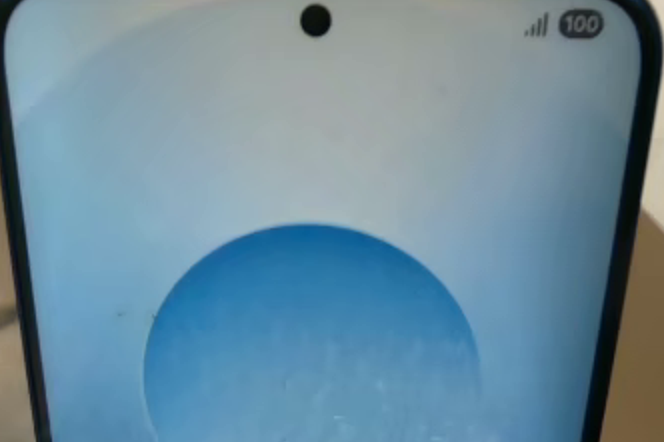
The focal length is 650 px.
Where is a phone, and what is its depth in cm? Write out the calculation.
Location: (325, 153)
Endpoints: (21, 317), (619, 317)
Apparent span = 619 - 21 = 598 px
Physical span ~ 7.1 cm
Distance = focal length * physical span / apparent span = 650 * 7.1 / 598 = 7.7 cm
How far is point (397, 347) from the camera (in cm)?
7.8
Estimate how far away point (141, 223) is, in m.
0.074
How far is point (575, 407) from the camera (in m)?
0.080
